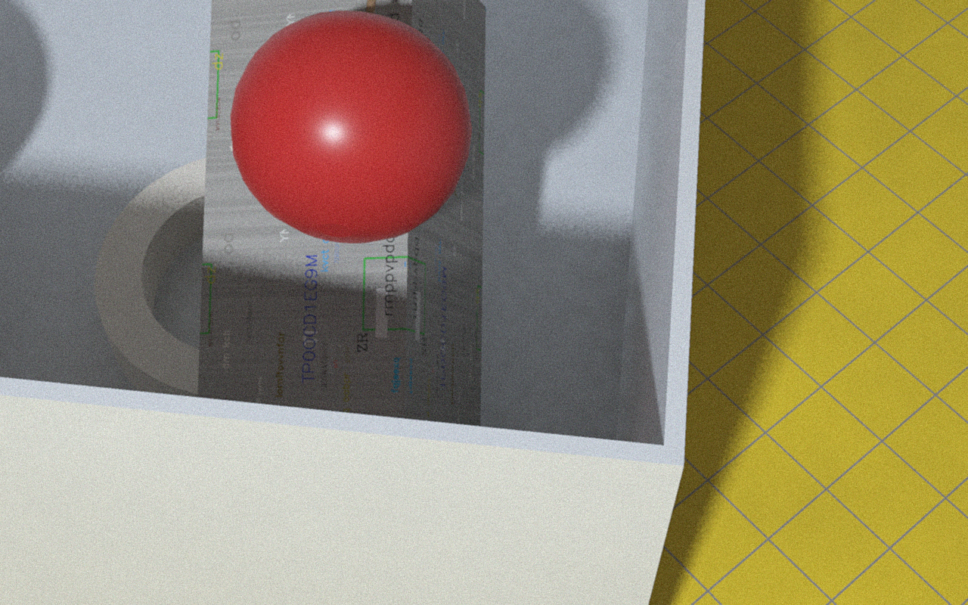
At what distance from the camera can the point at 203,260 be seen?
451mm

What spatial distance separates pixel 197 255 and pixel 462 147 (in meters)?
0.218

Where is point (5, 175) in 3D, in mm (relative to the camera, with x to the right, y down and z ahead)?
(-193, -51, 605)

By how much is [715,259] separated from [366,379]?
205 mm

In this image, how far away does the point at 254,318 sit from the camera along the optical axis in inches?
17.45

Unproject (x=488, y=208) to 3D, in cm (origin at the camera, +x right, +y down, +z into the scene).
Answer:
(0.2, -3.7, 59.8)

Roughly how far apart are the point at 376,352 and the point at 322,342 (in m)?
0.017

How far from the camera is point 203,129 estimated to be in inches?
24.37

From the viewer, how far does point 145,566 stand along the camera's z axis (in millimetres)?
370

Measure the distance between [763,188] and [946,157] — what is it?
0.258 feet

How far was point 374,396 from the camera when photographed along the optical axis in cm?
42.8

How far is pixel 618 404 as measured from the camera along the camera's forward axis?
1.802ft

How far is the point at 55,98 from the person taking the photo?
62.8 cm

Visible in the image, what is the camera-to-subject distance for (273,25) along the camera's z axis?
453mm

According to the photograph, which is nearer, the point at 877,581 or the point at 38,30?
the point at 877,581

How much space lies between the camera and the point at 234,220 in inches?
17.68

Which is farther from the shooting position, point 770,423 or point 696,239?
point 696,239

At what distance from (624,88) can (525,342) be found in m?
0.133

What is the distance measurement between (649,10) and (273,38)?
27.2 centimetres

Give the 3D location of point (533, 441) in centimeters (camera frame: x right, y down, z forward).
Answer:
(1.0, 2.7, 29.7)

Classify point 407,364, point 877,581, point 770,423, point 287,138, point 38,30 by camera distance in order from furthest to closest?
point 38,30
point 770,423
point 877,581
point 407,364
point 287,138

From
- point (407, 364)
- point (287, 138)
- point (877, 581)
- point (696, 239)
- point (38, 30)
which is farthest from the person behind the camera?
point (38, 30)
